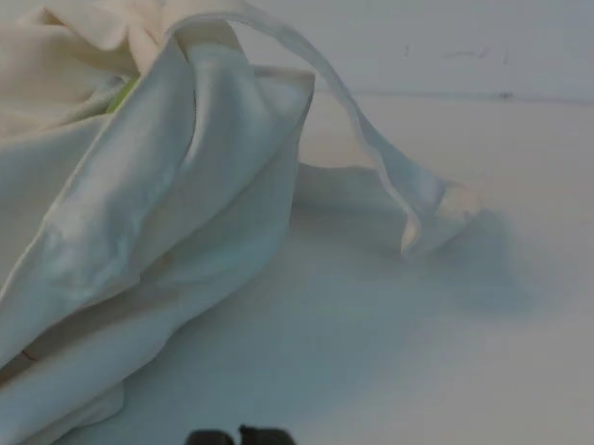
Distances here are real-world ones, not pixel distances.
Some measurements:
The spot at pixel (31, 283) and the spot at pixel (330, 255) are 22.0 cm apart.
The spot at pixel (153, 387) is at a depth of 35.5 cm.
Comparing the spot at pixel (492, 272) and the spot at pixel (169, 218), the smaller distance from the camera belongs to the spot at pixel (169, 218).
